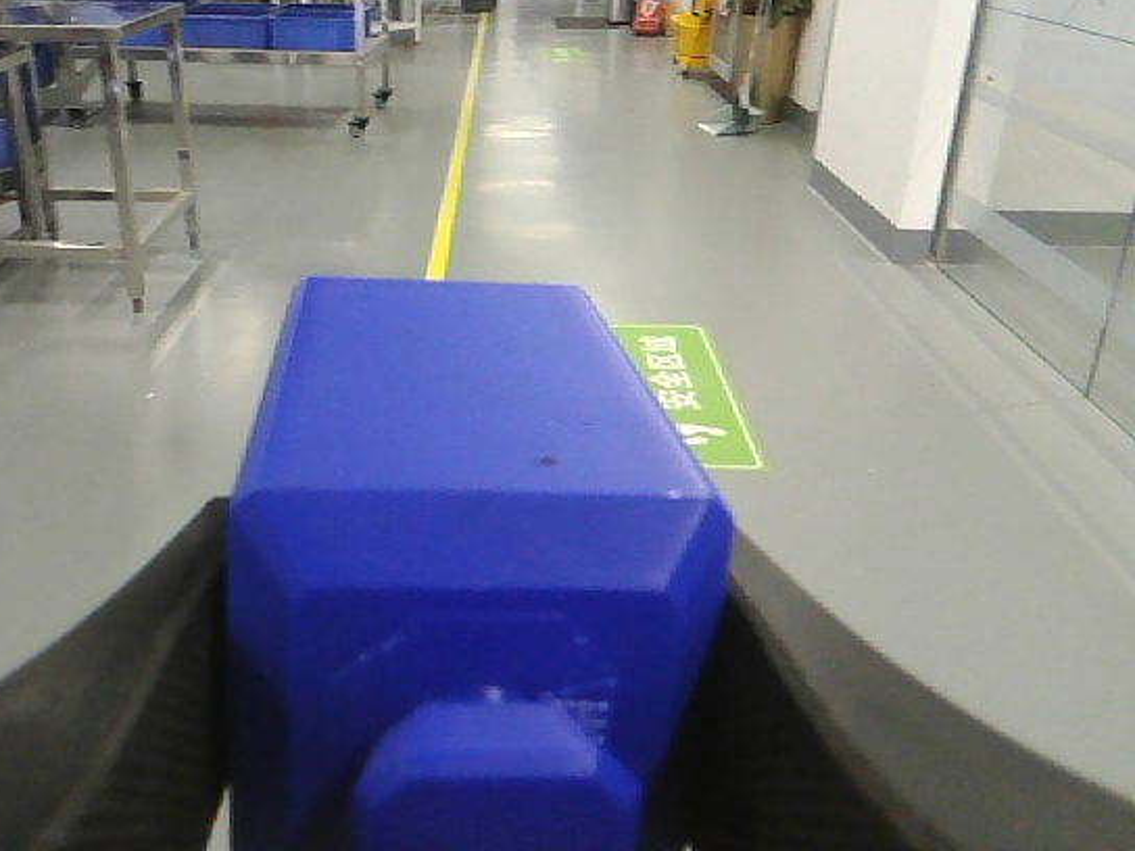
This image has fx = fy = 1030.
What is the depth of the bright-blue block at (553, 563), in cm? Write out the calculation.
Actual size ≈ 4.6 cm
Endpoints: (228, 563), (731, 563)
Size in pixels = 731 − 228 = 503 px
Distance from the camera = focal length × actual size / size in pixels = 1030 × 4.6 / 503 = 9.4 cm
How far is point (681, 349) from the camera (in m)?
2.674
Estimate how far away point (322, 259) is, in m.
3.289
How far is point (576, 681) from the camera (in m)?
0.087
